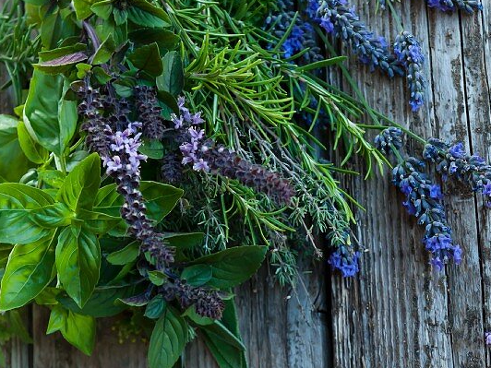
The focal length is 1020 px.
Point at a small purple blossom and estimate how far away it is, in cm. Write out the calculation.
Pixel: (426, 211)
Opposite edges: (402, 159), (455, 264)
Apparent size = √((455 − 402)² + (264 − 159)²) = 118 px
True size ≈ 5.8 cm
Distance = focal length × true size / apparent size = 1020 × 5.8 / 118 = 50.1 cm
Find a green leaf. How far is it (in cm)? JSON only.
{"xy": [5, 213], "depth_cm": 43.0}
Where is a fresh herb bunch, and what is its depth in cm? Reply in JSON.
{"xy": [186, 112], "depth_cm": 46.3}
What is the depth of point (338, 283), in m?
0.528
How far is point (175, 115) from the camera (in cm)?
46.7
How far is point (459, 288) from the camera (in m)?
0.519
